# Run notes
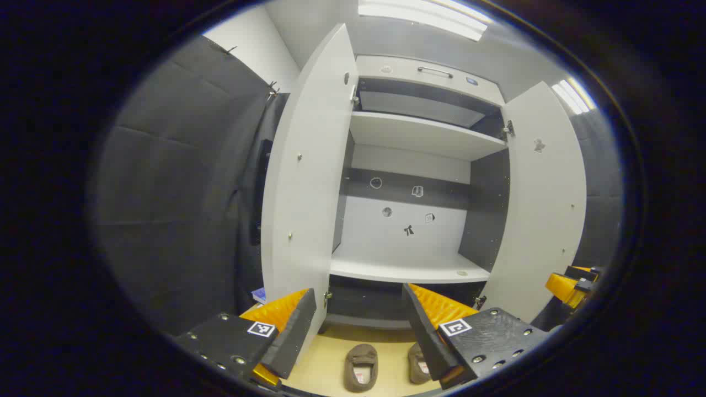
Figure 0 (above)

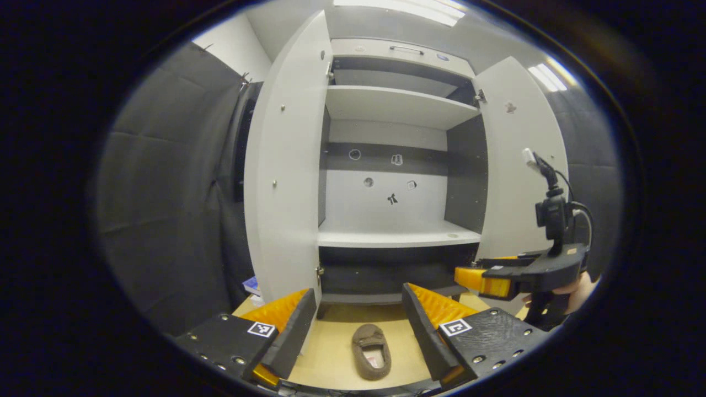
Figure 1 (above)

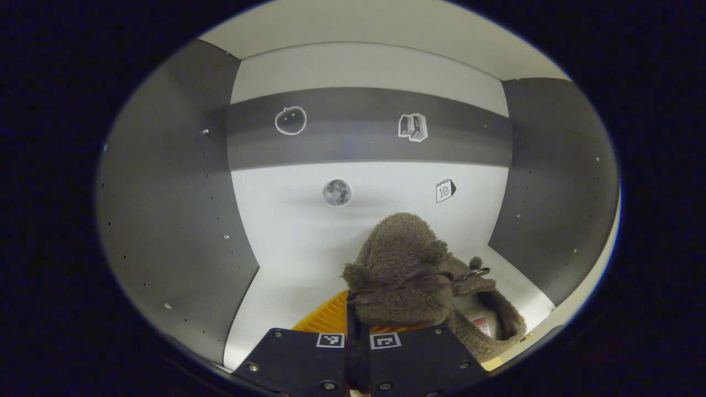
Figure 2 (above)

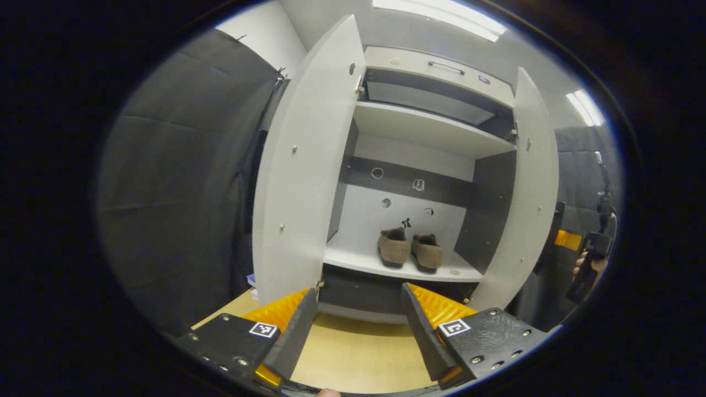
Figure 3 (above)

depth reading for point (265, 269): 16.3cm
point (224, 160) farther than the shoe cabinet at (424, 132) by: 26.7cm
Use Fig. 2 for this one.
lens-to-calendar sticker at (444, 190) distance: 25.5cm
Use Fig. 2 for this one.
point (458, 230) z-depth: 29.0cm
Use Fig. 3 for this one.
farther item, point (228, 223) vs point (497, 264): point (228, 223)
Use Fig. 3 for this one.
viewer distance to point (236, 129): 79.8cm
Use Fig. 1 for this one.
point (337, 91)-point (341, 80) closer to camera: point (337, 91)
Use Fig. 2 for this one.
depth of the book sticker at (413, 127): 21.5cm
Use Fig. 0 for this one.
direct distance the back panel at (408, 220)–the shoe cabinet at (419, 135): 34.2cm
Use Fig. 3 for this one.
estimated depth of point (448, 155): 63.0cm
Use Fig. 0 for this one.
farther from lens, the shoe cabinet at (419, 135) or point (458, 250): point (458, 250)
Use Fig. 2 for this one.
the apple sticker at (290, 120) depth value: 19.4cm
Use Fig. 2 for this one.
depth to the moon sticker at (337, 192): 23.6cm
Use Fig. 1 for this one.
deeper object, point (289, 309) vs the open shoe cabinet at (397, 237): the open shoe cabinet at (397, 237)
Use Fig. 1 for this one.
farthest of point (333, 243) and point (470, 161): point (470, 161)
